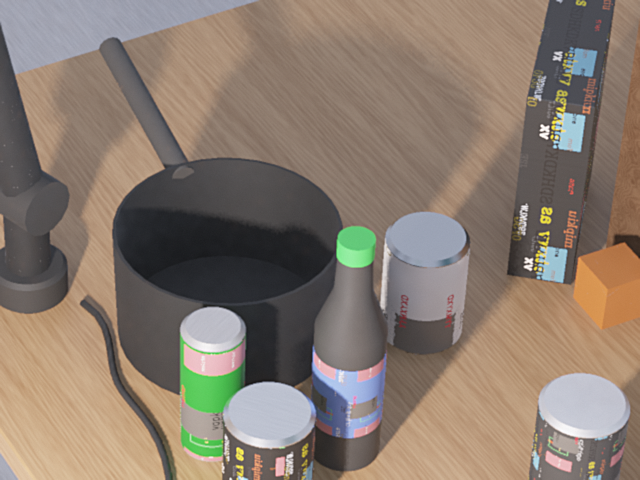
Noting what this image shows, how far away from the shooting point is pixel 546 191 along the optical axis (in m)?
2.179

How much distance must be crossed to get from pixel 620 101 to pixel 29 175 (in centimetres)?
67.0

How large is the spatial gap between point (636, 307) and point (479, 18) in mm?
483

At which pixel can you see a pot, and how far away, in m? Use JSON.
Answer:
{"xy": [217, 251], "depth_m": 2.247}

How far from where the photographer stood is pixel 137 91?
2.226 metres

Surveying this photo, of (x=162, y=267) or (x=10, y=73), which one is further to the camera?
(x=162, y=267)

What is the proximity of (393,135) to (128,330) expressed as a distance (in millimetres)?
417

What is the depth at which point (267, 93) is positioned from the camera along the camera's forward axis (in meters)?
2.452

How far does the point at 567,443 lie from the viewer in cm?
194.9

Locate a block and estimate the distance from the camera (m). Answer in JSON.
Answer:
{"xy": [609, 285], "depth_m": 2.170}

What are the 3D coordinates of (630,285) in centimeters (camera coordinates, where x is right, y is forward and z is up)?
(27.7, 217.8, -4.1)

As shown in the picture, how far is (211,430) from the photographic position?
2023 millimetres

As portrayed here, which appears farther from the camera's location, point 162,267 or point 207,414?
point 162,267

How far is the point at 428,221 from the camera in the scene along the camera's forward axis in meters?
2.133

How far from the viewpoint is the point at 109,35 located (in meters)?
3.868

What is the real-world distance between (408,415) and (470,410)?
0.055 metres

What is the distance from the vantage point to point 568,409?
1.958 metres

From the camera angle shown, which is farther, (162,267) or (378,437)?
(162,267)

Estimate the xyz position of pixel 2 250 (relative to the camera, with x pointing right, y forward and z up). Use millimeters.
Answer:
(-286, 2198, -9)
